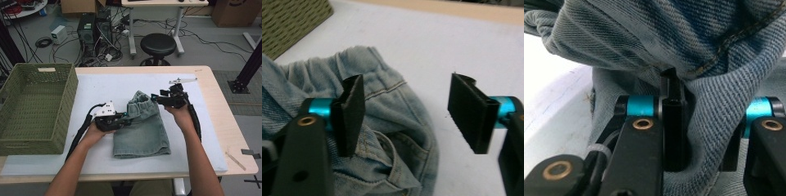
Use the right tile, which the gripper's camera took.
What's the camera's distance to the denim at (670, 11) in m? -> 0.076 m.
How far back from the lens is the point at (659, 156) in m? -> 0.063 m.
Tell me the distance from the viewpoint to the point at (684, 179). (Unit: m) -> 0.086 m.
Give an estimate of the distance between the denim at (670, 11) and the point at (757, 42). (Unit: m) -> 0.030 m.
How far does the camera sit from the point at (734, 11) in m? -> 0.073 m.
